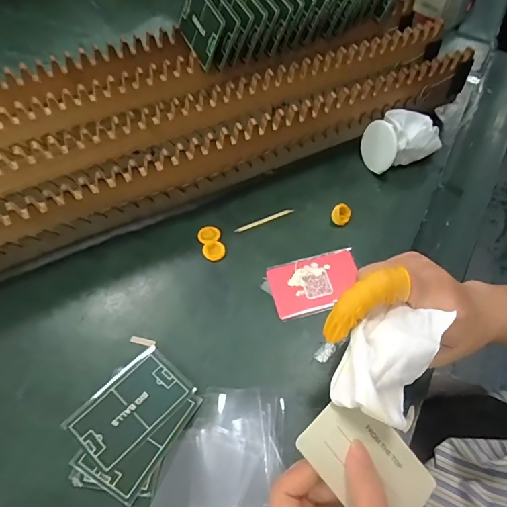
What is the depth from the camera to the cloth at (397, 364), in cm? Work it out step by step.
Edges: (439, 309), (391, 427)
True size across the view ≈ 7.5 cm
Apparent size = sqrt((439 - 391)^2 + (427 - 309)^2) = 127 px
Focal length ≈ 400 px
Depth = focal length * true size / apparent size = 400 * 7.5 / 127 = 23.6 cm
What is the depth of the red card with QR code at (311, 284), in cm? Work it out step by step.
Edges: (271, 295), (357, 273)
True size across the view ≈ 8.5 cm
Apparent size = sqrt((357 - 271)^2 + (295 - 273)^2) = 89 px
Depth = focal length * true size / apparent size = 400 * 8.5 / 89 = 38.2 cm
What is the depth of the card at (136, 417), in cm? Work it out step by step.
Edges: (84, 449), (173, 367)
True size across the view ≈ 9.7 cm
Apparent size = sqrt((173 - 84)^2 + (449 - 367)^2) = 121 px
Depth = focal length * true size / apparent size = 400 * 9.7 / 121 = 32.1 cm
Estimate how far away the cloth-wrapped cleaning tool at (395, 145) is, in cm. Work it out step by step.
Edges: (360, 142), (441, 142)
True size across the view ≈ 8.9 cm
Apparent size = 441 - 360 = 81 px
Depth = focal length * true size / apparent size = 400 * 8.9 / 81 = 44.0 cm
